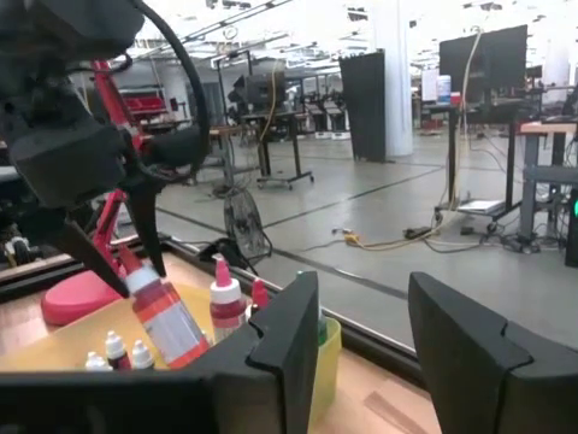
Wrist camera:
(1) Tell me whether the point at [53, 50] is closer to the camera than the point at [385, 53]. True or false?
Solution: True
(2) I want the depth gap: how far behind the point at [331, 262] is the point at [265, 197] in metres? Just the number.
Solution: 2.13
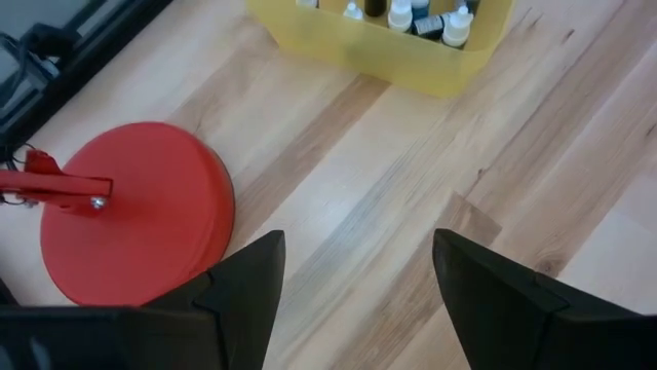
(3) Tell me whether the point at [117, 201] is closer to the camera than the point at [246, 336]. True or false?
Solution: False
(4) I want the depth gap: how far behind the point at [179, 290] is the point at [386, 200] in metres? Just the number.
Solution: 0.18
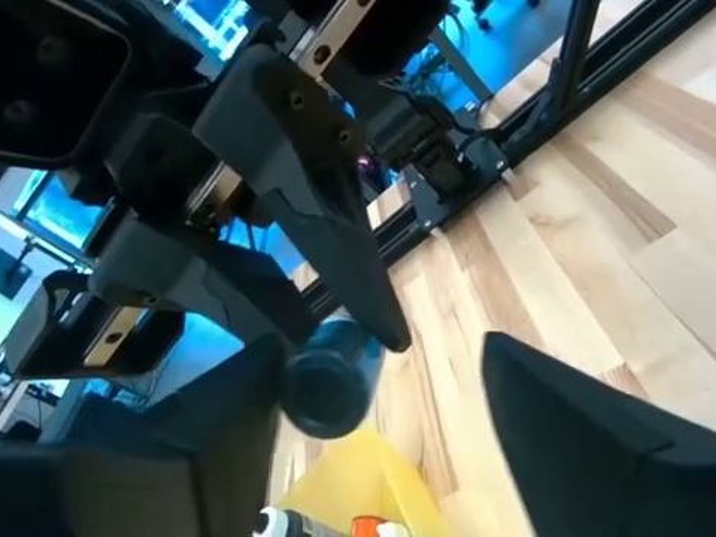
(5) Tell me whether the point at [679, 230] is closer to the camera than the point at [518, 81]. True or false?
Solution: True
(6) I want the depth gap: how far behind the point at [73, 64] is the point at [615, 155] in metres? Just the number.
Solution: 0.34
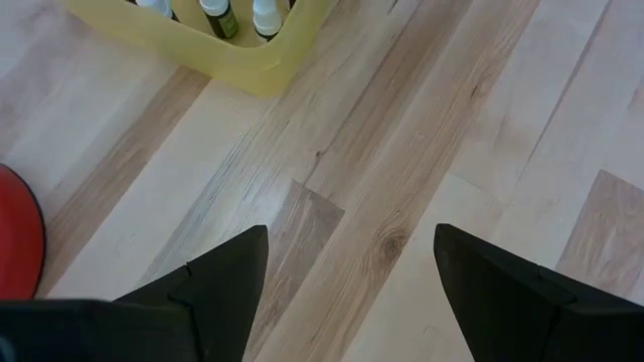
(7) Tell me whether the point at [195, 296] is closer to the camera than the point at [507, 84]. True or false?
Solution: True
